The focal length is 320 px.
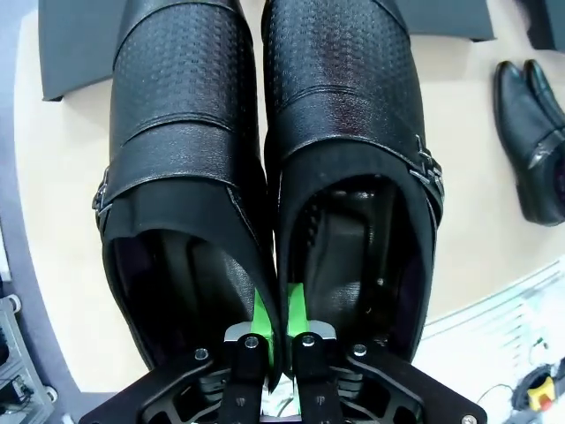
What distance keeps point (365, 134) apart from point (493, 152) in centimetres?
43.3

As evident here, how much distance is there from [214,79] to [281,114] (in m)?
0.033

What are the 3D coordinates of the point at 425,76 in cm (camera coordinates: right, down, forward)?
(20.5, -20.1, 39.7)

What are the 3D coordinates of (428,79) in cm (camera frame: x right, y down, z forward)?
(21.1, -19.8, 39.8)

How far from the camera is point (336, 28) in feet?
0.406

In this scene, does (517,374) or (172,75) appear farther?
(517,374)

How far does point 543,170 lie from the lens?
35.9 cm

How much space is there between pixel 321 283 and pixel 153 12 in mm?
156

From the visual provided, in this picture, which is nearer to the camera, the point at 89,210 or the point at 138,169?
the point at 138,169

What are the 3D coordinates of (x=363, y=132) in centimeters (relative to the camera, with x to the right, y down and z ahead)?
(3.0, -3.1, 11.1)

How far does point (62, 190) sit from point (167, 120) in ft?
1.071

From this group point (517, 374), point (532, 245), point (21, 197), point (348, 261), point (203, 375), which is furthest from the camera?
point (517, 374)

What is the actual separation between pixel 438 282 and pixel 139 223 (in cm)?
42.1

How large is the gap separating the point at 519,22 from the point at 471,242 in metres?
0.466

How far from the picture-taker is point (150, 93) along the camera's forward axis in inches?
4.82

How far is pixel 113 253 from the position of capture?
0.111m

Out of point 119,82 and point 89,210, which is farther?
point 89,210

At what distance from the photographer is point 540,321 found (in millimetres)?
564

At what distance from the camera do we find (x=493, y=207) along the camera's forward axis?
1.378 ft

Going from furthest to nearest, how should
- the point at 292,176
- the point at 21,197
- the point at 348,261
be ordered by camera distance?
1. the point at 21,197
2. the point at 348,261
3. the point at 292,176

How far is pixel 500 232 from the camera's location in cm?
42.4

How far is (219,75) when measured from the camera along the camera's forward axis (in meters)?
0.128

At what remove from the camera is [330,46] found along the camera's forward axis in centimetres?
12.3
